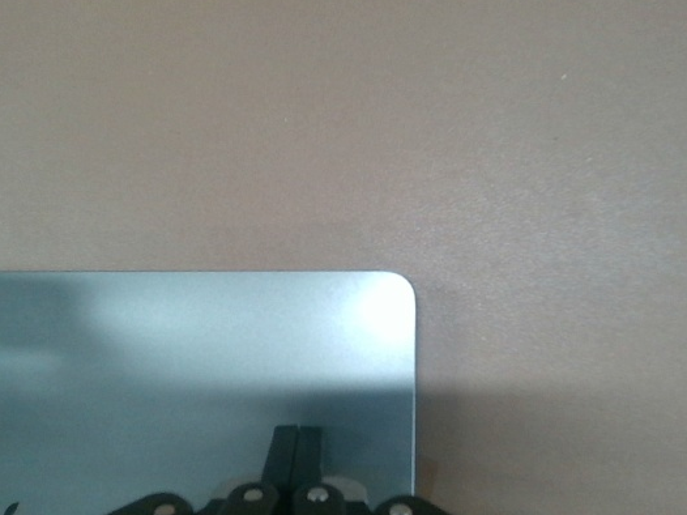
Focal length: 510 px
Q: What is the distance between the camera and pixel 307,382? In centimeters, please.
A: Approximately 16.9 cm
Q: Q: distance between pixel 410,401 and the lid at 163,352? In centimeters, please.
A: Approximately 8.9 cm
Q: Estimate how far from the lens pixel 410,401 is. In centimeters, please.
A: Approximately 16.1 cm
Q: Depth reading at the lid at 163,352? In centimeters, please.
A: Approximately 18.0 cm
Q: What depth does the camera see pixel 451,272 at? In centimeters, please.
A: Approximately 17.5 cm
